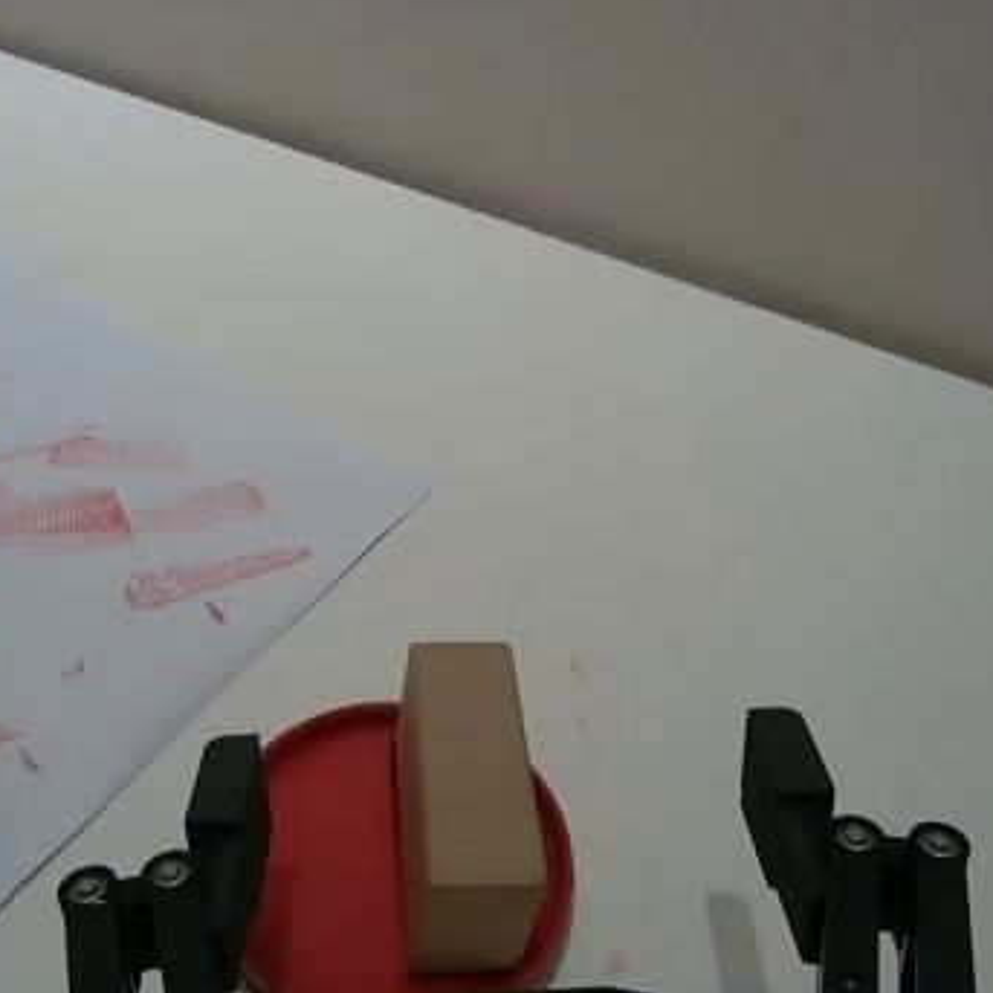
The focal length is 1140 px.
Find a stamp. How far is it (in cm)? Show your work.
Position in the image: (473, 806)
Edge pixels: (464, 644), (479, 971)
Size in the image = sqrt((479 - 464)^2 + (971 - 644)^2) = 327 px
Physical size: about 5.4 cm
Depth = focal length * physical size / size in the image = 1140 * 5.4 / 327 = 18.8 cm
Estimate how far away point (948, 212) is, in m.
0.353
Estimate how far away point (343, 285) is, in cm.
35.5
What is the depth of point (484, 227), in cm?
38.9
